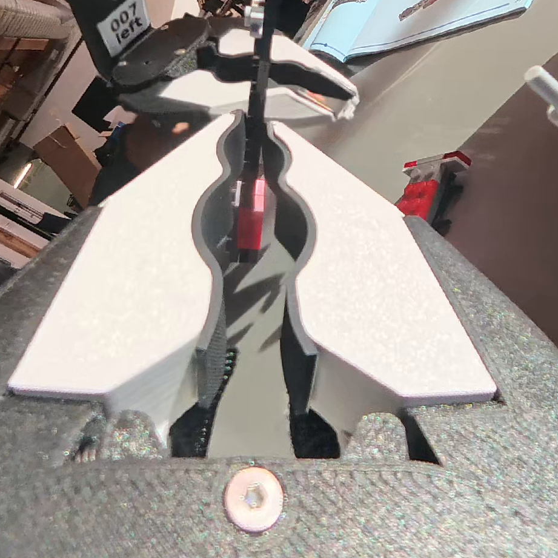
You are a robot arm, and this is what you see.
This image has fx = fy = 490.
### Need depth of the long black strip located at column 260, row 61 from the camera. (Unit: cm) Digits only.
12.6

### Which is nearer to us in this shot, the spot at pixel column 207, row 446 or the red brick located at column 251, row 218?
red brick located at column 251, row 218

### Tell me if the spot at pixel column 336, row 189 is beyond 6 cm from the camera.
yes

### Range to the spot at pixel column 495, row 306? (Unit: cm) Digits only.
8.3

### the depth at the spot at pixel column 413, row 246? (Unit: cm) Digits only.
9.1

